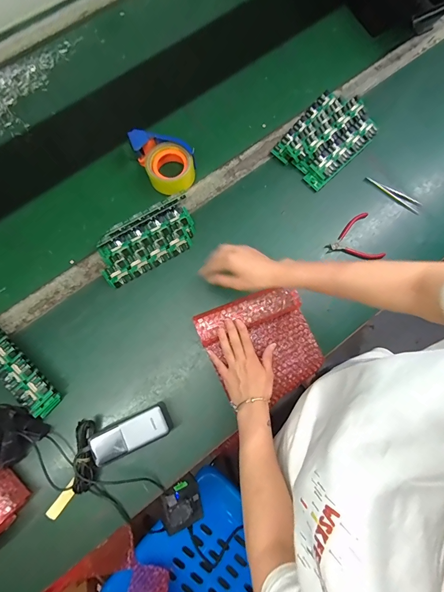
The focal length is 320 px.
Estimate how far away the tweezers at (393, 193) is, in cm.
68.1
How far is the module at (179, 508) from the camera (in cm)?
58.2
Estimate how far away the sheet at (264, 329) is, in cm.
60.2
